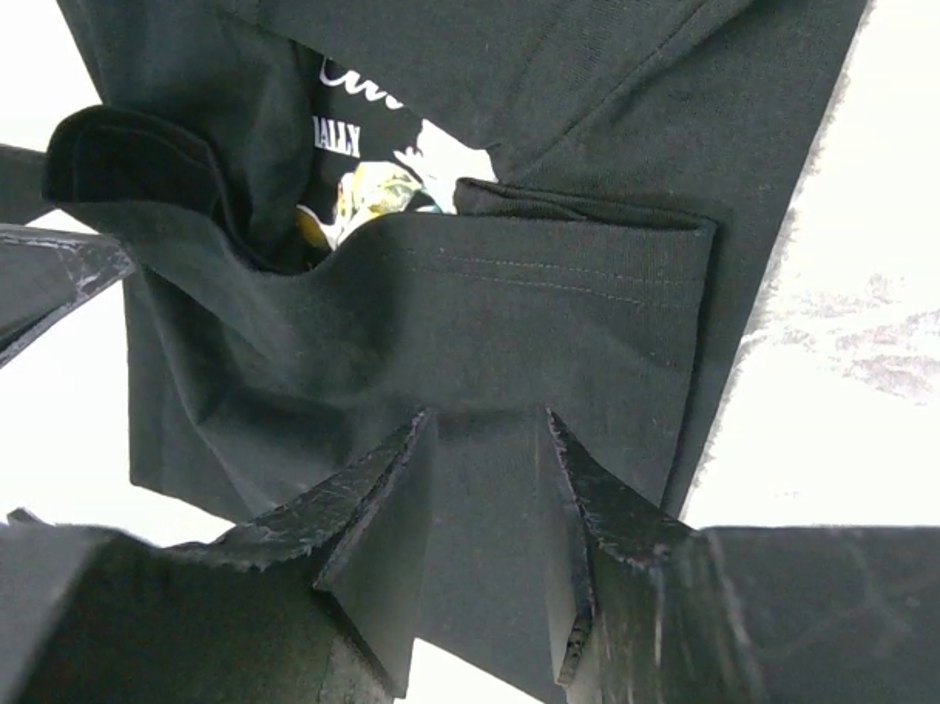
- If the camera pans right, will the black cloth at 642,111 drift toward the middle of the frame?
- Yes
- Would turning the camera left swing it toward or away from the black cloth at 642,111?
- Away from
